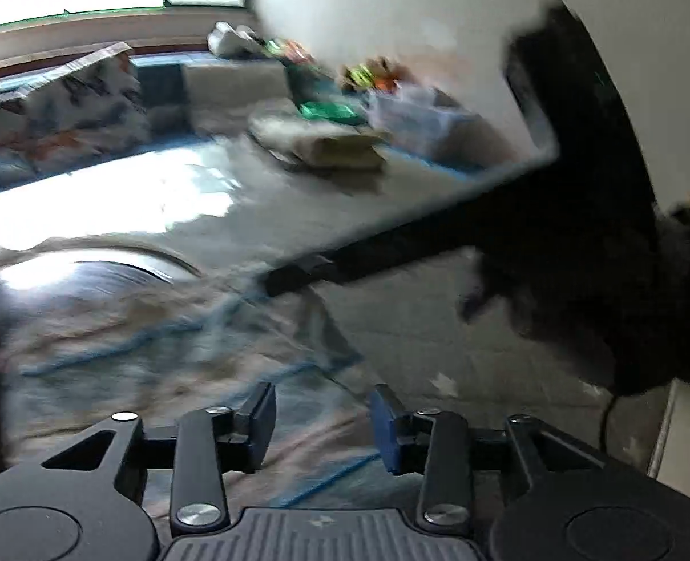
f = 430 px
Depth of point [161, 309] from the viewer in centimeters? Round it. Spell it out.
twenty-four centimetres
Depth of point [616, 59] from the viewer in centimeters? Round it. Spell it out.
one hundred twenty-six centimetres
Depth of point [621, 52] from the viewer in centimeters? Round it. Spell it out.
one hundred twenty-three centimetres
Depth of point [185, 306] from the viewer in centimeters? Round it. Spell it out.
twenty-five centimetres
